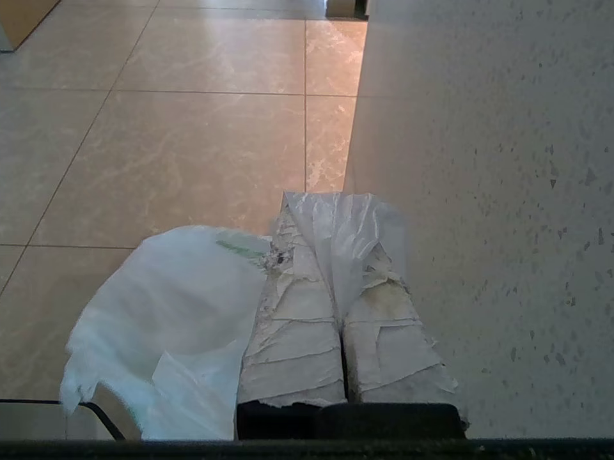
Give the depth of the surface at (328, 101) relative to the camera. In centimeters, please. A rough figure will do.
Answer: 130 cm
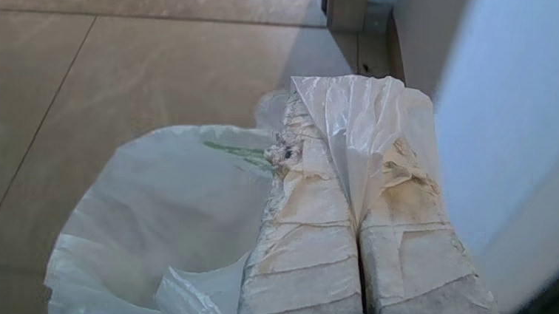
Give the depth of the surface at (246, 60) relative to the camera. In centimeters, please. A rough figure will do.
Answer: 105 cm
